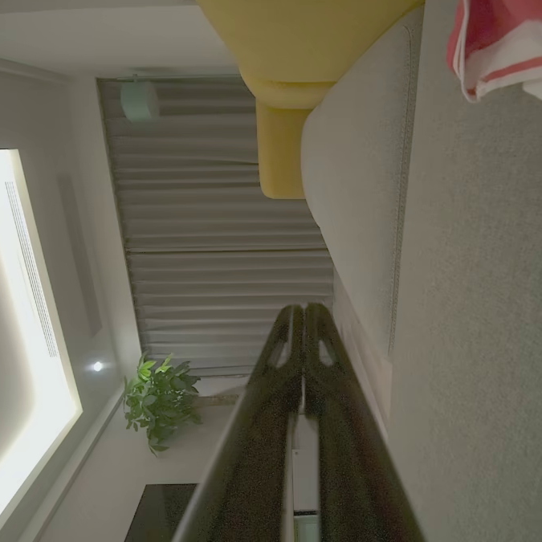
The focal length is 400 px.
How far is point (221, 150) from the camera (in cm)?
362.3
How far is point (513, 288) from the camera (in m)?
0.204
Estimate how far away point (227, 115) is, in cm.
352.4
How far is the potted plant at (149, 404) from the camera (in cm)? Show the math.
Actual span ~ 61.9 cm
Endpoints: (123, 406), (194, 402)
Apparent span = sqrt((194 - 123)**2 + (406 - 402)**2) = 71 px
Distance from the camera = focal length * actual span / apparent span = 400 * 61.9 / 71 = 348.7 cm
